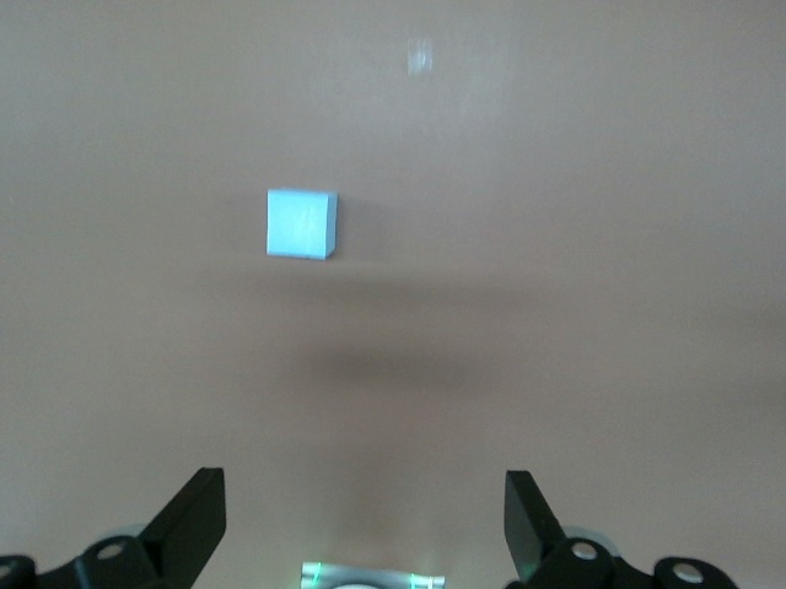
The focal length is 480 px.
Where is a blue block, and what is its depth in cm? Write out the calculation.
Location: (301, 215)
Edge pixels: (299, 257), (303, 190)
Apparent size = √((303 - 299)² + (257 - 190)²) = 67 px
Actual size ≈ 6.5 cm
Distance from the camera = focal length × actual size / apparent size = 480 × 6.5 / 67 = 46.6 cm
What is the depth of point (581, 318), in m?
0.529
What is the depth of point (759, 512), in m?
0.579
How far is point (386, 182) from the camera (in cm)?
49.9
